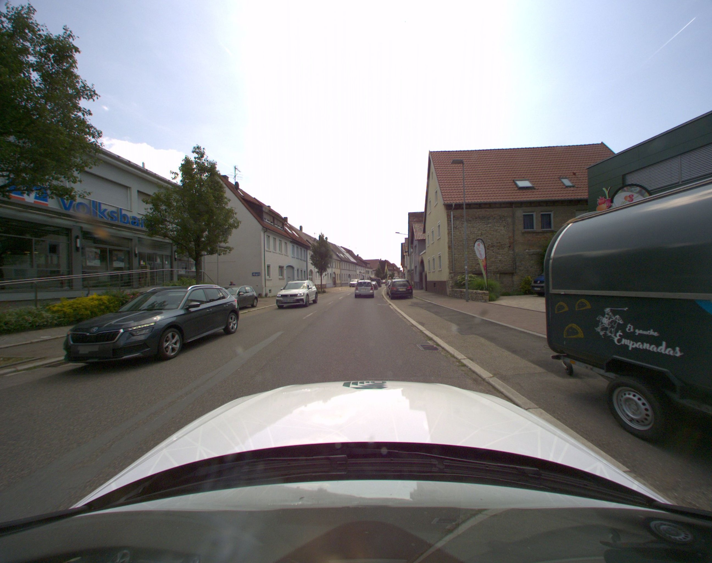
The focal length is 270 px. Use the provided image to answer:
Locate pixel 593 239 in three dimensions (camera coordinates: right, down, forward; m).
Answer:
(2.59, -0.45, 2.97)

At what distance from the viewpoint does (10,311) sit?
8579mm

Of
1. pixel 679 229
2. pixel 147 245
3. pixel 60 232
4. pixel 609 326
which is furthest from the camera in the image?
pixel 147 245

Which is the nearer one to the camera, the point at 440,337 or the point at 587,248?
the point at 587,248

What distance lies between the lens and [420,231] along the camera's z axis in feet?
117

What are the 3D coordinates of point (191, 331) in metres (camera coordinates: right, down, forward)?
(-4.03, 1.20, 6.31)

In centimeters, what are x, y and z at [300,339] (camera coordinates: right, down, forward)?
(-158, 154, 693)

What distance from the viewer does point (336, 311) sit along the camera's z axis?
13516 millimetres

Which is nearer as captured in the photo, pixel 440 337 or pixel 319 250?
pixel 440 337

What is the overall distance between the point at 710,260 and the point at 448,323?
7.25 meters

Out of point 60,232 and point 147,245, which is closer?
point 60,232

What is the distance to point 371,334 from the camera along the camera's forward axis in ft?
25.2

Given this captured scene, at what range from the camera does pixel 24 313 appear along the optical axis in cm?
878

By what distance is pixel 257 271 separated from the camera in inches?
998

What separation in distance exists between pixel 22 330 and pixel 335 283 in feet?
183

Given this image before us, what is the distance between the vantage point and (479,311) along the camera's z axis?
36.1ft

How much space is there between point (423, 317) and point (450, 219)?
1219 cm

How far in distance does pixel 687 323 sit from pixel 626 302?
472mm

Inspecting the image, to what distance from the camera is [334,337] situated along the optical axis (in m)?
7.15

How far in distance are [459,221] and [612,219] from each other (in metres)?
18.5

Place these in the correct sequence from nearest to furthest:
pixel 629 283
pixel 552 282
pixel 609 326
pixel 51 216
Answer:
pixel 629 283, pixel 609 326, pixel 552 282, pixel 51 216

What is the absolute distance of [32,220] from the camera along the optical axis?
10729 millimetres

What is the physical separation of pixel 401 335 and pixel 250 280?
21.4 meters
